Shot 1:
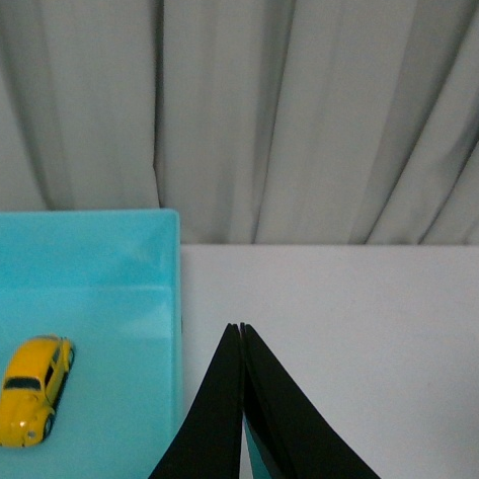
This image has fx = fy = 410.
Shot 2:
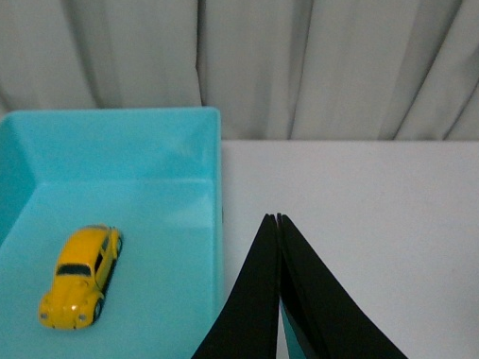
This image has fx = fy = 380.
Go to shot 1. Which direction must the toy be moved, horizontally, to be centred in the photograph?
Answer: right
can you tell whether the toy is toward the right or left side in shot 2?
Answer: left
